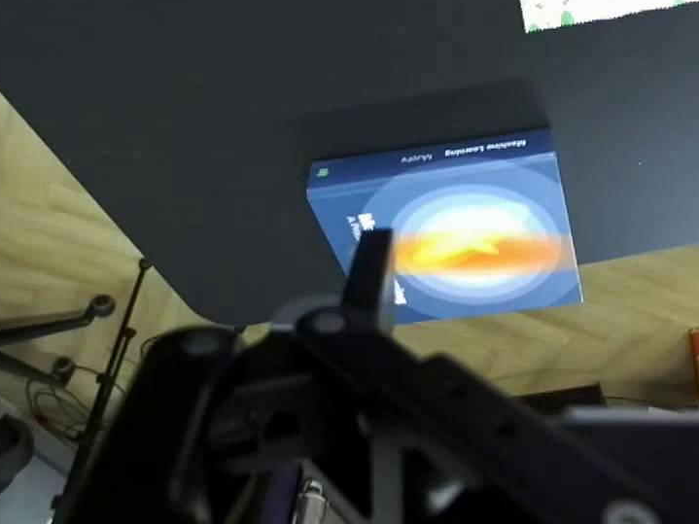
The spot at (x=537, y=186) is 4 cm above the table.
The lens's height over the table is 54 cm.
